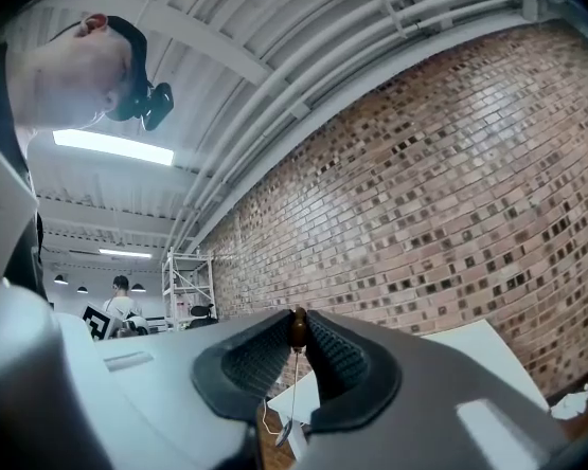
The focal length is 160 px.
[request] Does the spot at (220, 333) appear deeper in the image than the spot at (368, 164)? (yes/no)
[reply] No
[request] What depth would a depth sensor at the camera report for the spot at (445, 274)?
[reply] ~56.7 cm
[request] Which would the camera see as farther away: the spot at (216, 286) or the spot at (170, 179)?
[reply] The spot at (216, 286)
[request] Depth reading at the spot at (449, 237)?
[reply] ~57.2 cm
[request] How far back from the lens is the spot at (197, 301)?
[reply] ~262.9 cm
